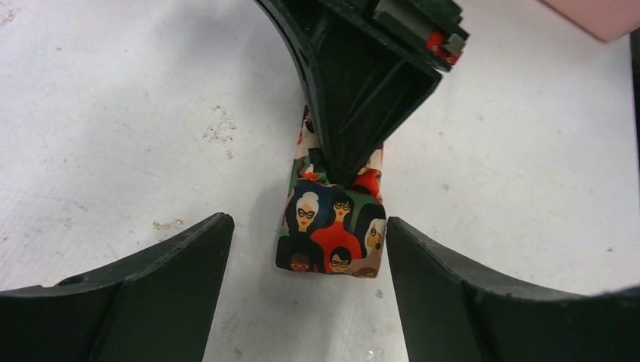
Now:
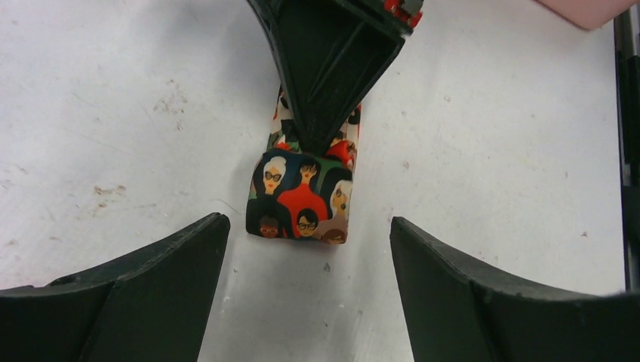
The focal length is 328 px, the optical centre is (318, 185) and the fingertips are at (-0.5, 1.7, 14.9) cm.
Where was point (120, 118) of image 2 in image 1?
[171, 148]
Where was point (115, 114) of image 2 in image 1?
[165, 144]
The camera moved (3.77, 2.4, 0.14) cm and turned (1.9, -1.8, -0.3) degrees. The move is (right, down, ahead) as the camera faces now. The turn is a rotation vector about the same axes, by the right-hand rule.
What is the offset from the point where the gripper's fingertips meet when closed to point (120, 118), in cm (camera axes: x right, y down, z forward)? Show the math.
Same point in image 1: (171, 148)
Lens distortion: small
Without the rotation = (171, 148) rotated by (-1.9, 1.8, 0.3) degrees = (184, 159)
Shift in x = 184 − 120 = 64 px
Pixels from centre = 184 − 318 = -134 px
Depth = (focal length × move right − pixels from centre × move ahead) ÷ shift = (328 × 3.77 − (-134) × 0.14) ÷ 64 = (1236.56 − (-18.76)) ÷ 64 = 1255.32 ÷ 64 = 19.6 cm
Right of the camera = (x − centre x) × depth ÷ focal length = (120 − 318) × 19.6 ÷ 328 = -11.8 cm
Down from the camera = (y − centre y) × depth ÷ focal length = (118 − 185) × 19.6 ÷ 328 = -4.0 cm
Offset = (right, down, depth) − fingertips = (-11.8, -4.0, 19.6) − (-0.5, 1.7, 14.9) = (-11.3, -5.7, 4.7) cm
Between the fingers? no
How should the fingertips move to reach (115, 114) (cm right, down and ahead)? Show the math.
Same point in image 1: (165, 144)
Lens distortion: small
Without the rotation = (165, 144) rotated by (-1.9, 1.8, 0.3) degrees = (178, 155)
Shift in x = 178 − 115 = 63 px
Pixels from centre = 178 − 318 = -140 px
Depth = (focal length × move right − pixels from centre × move ahead) ÷ shift = (328 × 3.77 − (-140) × 0.14) ÷ 63 = (1236.56 − (-19.6)) ÷ 63 = 1256.16 ÷ 63 = 19.9 cm
Right of the camera ≈ -12.5 cm
Down from the camera ≈ -4.4 cm
Offset = (right, down, depth) − fingertips = (-12.5, -4.4, 19.9) − (-0.5, 1.7, 14.9) = (-12.0, -6.1, 5.0) cm
Between the fingers? no
